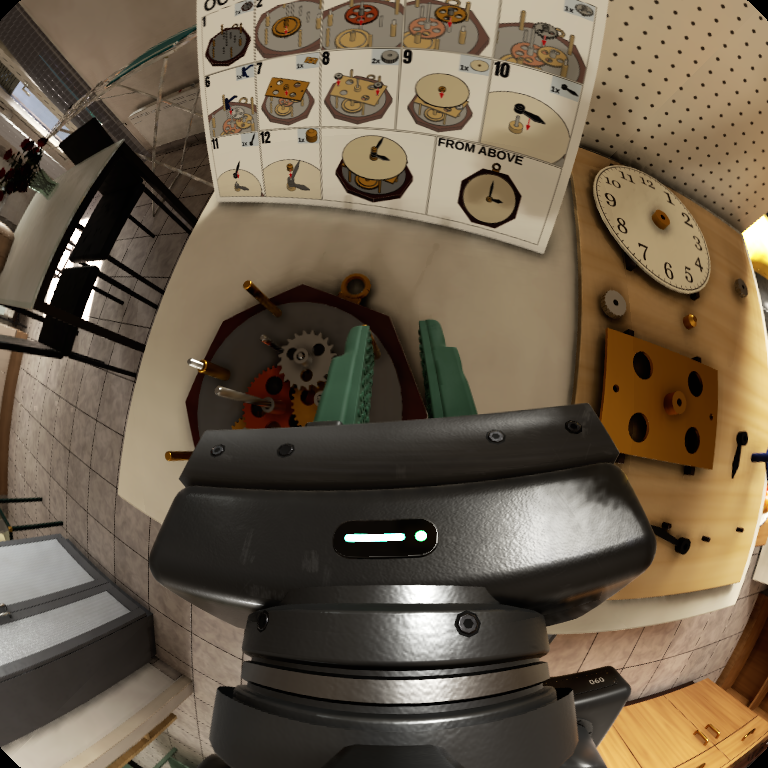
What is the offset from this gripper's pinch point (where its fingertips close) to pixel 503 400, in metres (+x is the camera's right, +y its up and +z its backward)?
(0.100, -0.037, -0.108)

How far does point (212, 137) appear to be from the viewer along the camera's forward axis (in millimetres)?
273

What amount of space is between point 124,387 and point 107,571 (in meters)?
1.095

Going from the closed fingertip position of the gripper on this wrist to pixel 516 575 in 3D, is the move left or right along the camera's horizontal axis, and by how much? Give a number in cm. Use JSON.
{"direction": "right", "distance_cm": 1.6}

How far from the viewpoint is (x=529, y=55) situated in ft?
0.466

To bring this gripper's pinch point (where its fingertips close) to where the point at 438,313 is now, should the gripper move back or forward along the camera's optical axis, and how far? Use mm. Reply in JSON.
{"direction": "forward", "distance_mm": 128}

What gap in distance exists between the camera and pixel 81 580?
0.896 metres

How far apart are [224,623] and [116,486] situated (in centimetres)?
87.6

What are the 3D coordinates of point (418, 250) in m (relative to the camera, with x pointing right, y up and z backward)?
(0.035, 0.136, -0.304)

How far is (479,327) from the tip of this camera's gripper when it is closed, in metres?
0.150

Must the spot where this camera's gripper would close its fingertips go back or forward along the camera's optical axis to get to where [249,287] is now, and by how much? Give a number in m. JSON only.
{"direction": "forward", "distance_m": 0.062}

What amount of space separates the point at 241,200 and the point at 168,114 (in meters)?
2.169

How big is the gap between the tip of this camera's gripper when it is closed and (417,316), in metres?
0.138

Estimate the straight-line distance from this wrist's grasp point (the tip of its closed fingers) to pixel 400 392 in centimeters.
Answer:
10.3

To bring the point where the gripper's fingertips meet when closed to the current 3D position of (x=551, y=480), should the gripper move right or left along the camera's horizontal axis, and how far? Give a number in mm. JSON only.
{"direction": "right", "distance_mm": 28}

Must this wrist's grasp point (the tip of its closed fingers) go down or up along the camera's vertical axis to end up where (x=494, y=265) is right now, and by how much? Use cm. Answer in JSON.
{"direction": "up", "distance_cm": 9.7}

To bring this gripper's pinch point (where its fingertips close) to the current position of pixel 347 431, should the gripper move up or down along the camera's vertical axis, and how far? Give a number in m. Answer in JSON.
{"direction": "down", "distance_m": 0.034}

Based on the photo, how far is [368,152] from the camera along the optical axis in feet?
0.858

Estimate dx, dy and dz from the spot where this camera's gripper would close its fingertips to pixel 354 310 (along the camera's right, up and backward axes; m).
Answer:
(-0.033, 0.043, -0.118)

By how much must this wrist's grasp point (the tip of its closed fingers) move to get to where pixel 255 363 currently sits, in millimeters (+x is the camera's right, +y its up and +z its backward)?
(-126, -4, -118)
